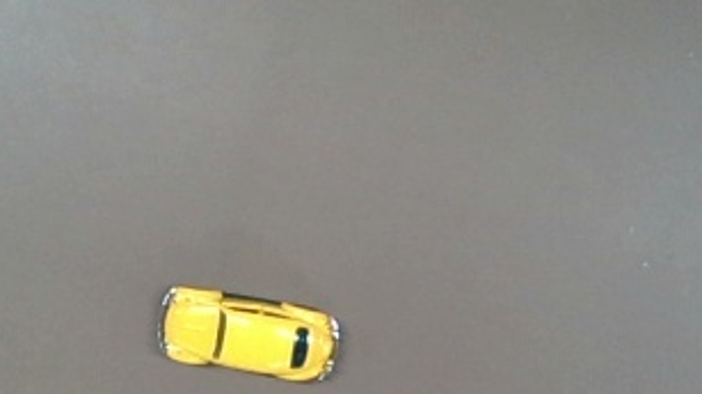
| gripper opening for the yellow beetle car at x=284, y=340 | 4.5 centimeters. |
| depth at the yellow beetle car at x=284, y=340 | 53.7 centimeters. |
| the yellow beetle car at x=284, y=340 measured length | 11.1 centimeters. |
